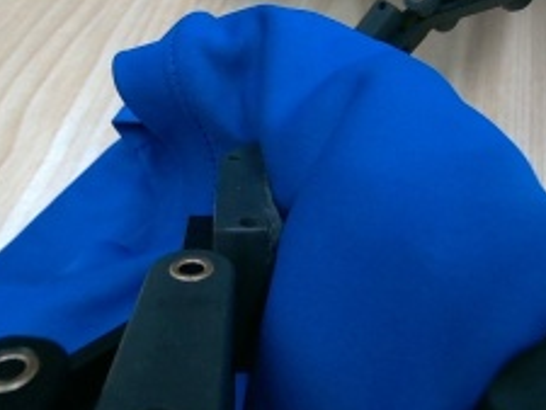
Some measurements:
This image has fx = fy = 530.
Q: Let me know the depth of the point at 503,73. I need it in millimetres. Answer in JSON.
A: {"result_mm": 205}
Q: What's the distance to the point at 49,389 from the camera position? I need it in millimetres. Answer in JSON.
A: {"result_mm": 57}
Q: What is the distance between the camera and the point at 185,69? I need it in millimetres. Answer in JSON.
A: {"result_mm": 135}
